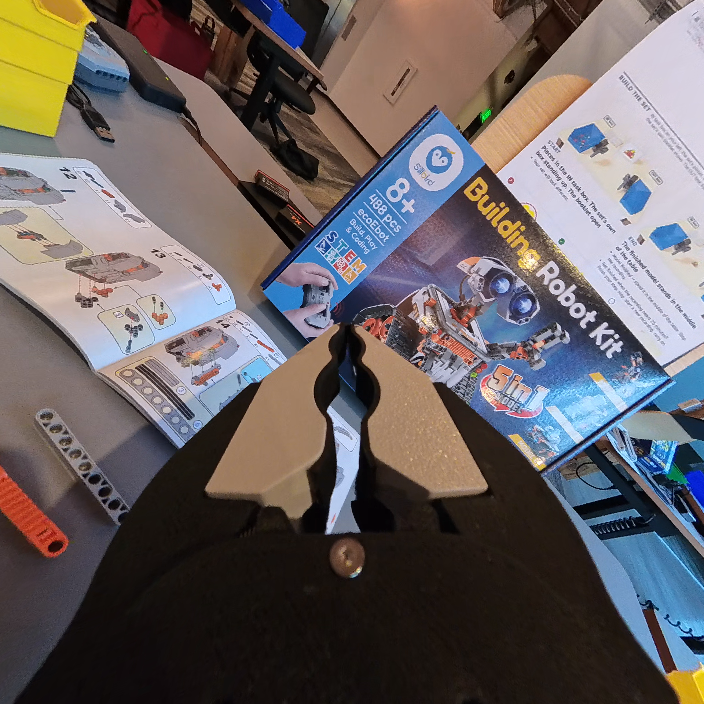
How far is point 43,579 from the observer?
4.88 inches

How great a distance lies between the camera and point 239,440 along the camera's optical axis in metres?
0.076

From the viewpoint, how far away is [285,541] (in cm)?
5.2

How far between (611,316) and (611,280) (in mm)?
95

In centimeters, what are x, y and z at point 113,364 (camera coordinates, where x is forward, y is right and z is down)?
(18.3, -14.8, 0.8)

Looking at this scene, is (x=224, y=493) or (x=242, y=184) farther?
(x=242, y=184)

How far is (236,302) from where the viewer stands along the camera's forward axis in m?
0.289

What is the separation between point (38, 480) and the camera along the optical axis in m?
0.139

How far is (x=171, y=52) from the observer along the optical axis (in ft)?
6.671

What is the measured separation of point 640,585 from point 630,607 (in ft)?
10.832

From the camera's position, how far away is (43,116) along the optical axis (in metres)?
0.236

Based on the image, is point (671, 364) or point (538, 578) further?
point (671, 364)

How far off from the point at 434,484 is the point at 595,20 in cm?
501.1

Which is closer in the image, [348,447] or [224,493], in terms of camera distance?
[224,493]

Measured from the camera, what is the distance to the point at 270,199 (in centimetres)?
46.2

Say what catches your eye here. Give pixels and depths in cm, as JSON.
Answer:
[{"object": "matt grey table", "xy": [190, 198], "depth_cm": 33.3}]

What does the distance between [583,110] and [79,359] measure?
1.579 ft

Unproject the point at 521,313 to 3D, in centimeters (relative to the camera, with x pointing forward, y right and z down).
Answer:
(26.5, 15.2, -3.4)
